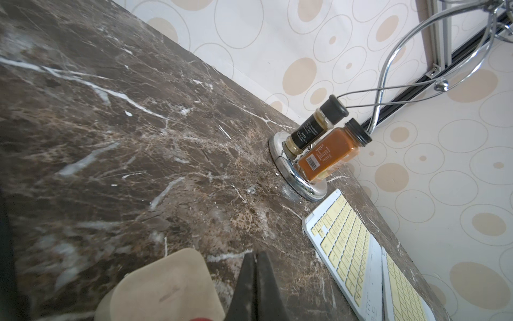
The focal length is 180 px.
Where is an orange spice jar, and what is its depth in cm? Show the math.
Position in the image: (337, 147)
Edge pixels: (322, 139), (342, 163)
Size in the image = √((342 − 322)² + (163 − 139)²) = 31 px
Physical size ≈ 4.5 cm
Distance = focal length × physical size / size in the image = 180 × 4.5 / 31 = 26.1 cm
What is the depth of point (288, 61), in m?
0.47
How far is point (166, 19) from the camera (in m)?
0.33
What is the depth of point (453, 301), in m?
0.52
